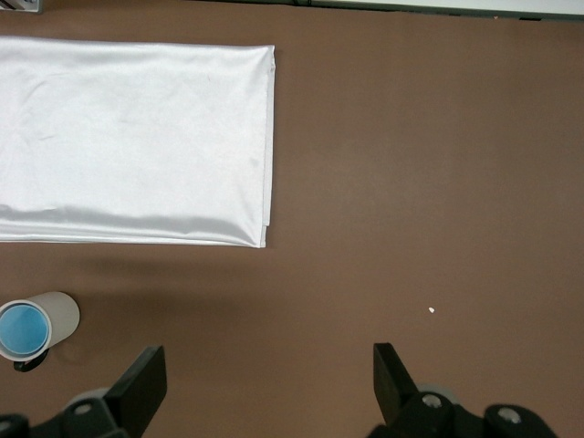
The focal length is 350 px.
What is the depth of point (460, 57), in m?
0.62
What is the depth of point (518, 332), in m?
0.62
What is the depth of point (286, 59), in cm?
62.0
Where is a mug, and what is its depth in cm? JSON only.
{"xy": [35, 323], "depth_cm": 53.7}
